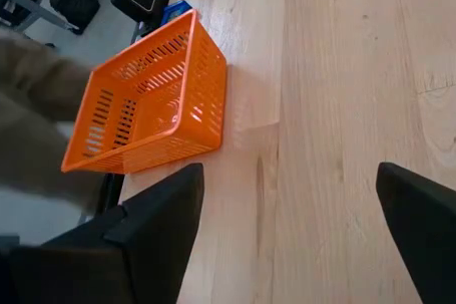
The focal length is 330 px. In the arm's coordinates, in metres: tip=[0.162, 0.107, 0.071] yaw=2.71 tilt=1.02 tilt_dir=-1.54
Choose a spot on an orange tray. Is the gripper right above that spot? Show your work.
Orange tray: at (150, 113)
Where the gripper would land: (375, 220)
Offset right in the image: about -0.210 m
Offset up in the image: about 0.131 m
Image right, in the arm's axes = (cos(yaw), sin(yaw)) = (cos(2.71), sin(2.71)) = (-0.908, 0.418)
Image up, in the arm's axes = (-sin(yaw), cos(yaw)) = (-0.418, -0.908)
Move = offset right * image right + offset up * image up = -0.210 * (-0.908, 0.418) + 0.131 * (-0.418, -0.908) = (0.136, -0.207) m
New position = tip + move = (0.162, 0.107) + (0.136, -0.207) = (0.298, -0.100) m
Distance to move = sqrt(0.136^2 + (-0.207)^2) = 0.248 m
Lined up (within 0.02 m)? 0.248 >= 0.02, so no
